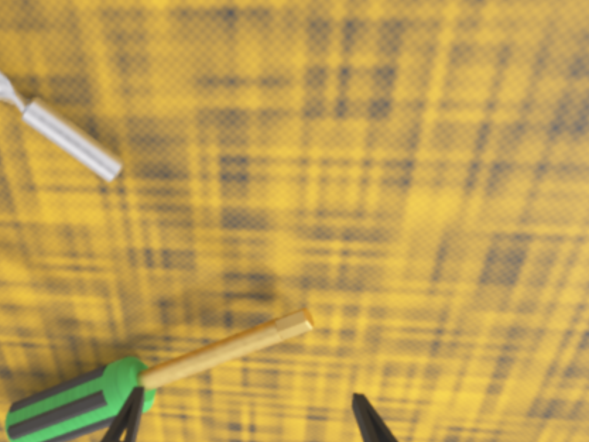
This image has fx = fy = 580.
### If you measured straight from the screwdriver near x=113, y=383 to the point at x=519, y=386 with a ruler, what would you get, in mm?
About 140mm

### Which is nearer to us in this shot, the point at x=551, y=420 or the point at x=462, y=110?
The point at x=462, y=110

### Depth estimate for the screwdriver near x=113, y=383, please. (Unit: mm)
About 189mm

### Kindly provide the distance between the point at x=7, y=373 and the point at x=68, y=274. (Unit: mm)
About 64mm

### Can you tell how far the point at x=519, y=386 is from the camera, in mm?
About 209mm

